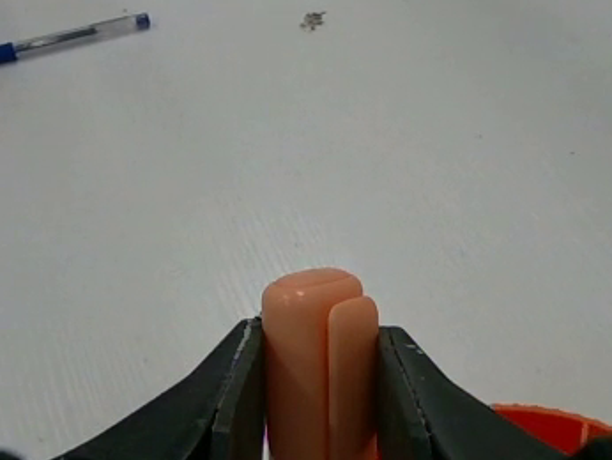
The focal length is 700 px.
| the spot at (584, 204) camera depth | 37 centimetres. |
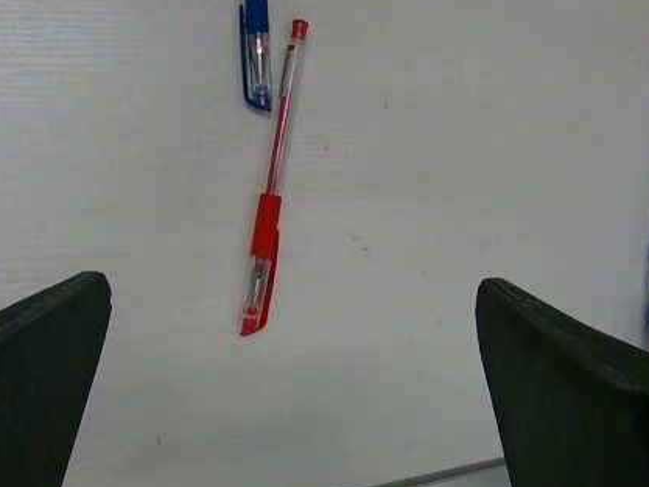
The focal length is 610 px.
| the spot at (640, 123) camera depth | 37 centimetres. |
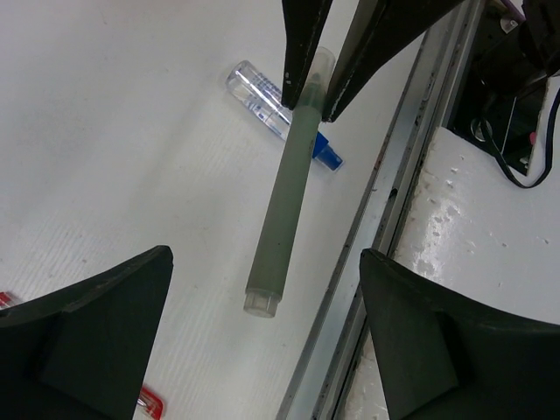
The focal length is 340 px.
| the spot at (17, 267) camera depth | 25 centimetres. |
